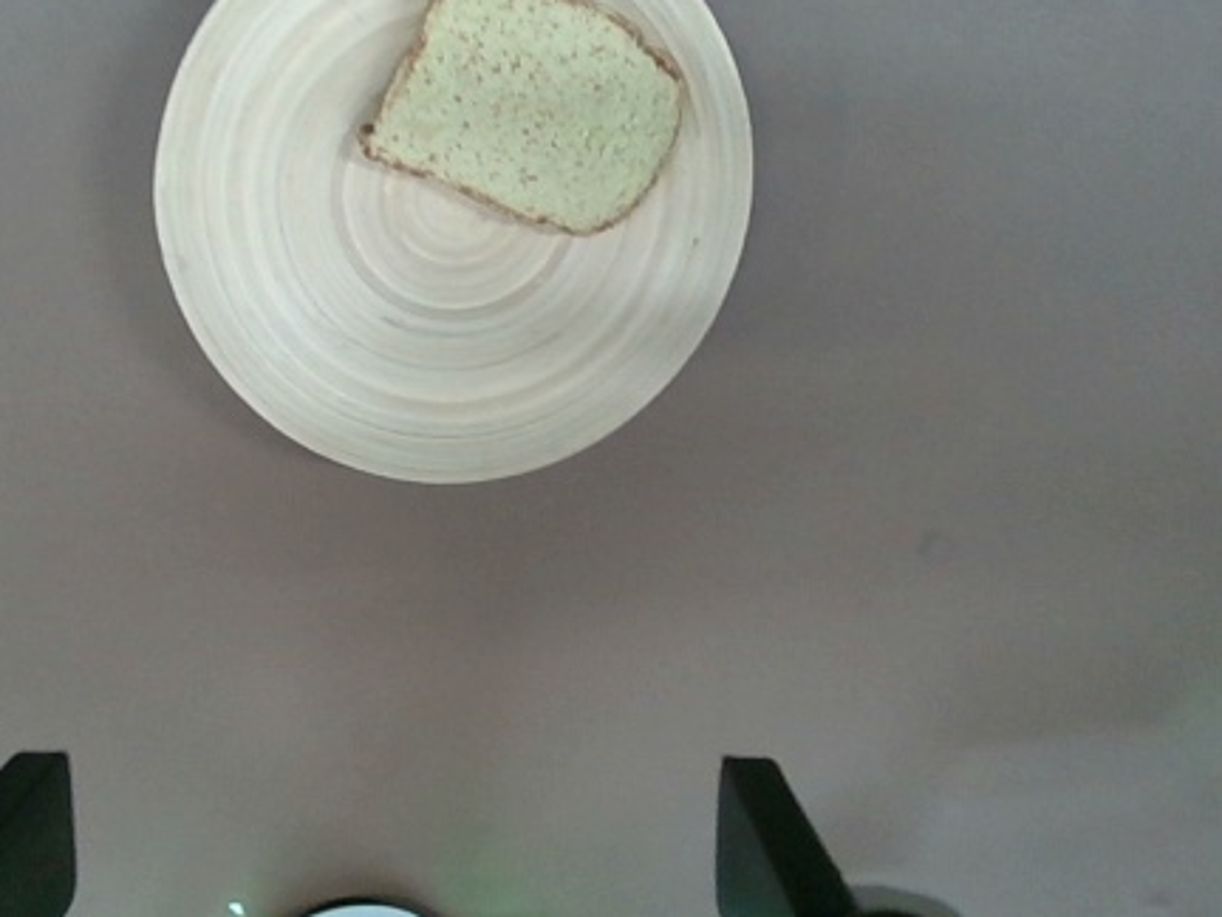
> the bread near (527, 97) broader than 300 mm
No
